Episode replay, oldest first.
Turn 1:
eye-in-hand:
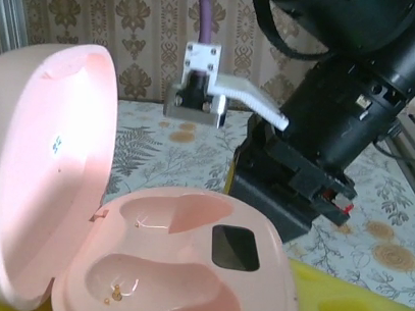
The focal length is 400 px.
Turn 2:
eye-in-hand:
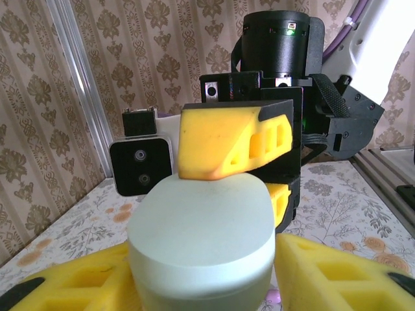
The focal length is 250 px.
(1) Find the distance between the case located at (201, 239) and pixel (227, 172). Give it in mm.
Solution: 34 millimetres
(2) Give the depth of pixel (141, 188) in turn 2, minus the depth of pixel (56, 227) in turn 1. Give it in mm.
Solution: 102 millimetres
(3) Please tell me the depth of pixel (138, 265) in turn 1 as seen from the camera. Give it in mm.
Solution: 68 millimetres
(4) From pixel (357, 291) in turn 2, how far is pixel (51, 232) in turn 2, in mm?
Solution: 639 millimetres
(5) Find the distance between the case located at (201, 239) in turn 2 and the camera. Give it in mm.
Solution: 60 millimetres
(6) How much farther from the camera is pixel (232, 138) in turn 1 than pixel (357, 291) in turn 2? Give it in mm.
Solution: 562 millimetres
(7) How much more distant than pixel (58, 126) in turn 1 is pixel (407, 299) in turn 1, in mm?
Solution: 273 millimetres
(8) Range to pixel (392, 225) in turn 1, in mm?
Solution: 441 millimetres
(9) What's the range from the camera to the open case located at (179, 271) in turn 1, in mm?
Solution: 68 millimetres
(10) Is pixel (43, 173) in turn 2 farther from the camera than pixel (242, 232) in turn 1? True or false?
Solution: True
